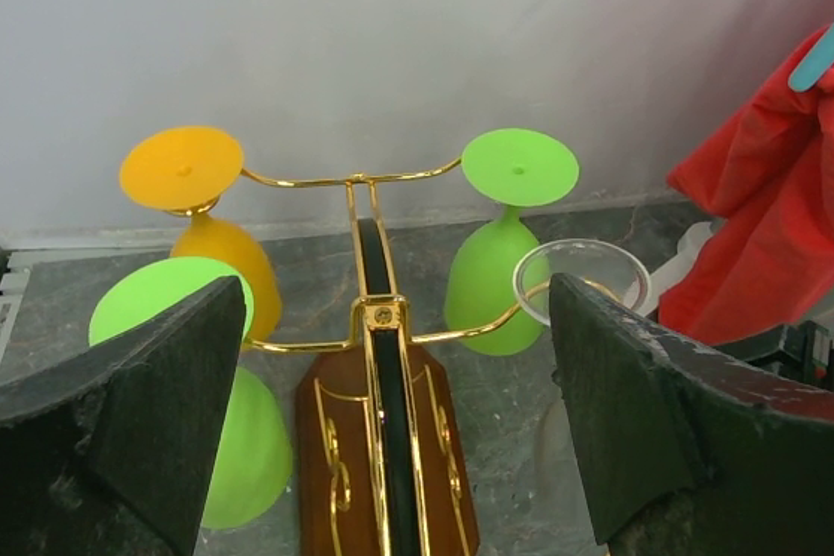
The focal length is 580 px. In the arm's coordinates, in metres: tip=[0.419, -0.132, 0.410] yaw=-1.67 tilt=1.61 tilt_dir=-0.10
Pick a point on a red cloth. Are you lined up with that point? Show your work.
Red cloth: at (787, 167)
Spot straight below the gripper: (396, 442)
Offset right in the image ≈ 0.251 m
Offset up in the image ≈ 0.179 m
Image right, in the arm's axes = (cos(yaw), sin(yaw)) = (cos(-1.67), sin(-1.67)) = (-0.099, -0.995)
Image up, in the arm's axes = (-sin(yaw), cos(yaw)) = (0.995, -0.099)
Move = offset right · image right + offset up · image up = 0.251 · (-0.099, -0.995) + 0.179 · (0.995, -0.099) = (0.153, -0.267) m
Target = tip + move = (0.419, -0.132) + (0.153, -0.267) = (0.572, -0.399) m
Distance to move = √(0.153² + (-0.267)²) = 0.308 m
Lined up (within 0.02 m)? 0.308 ≥ 0.02, so no
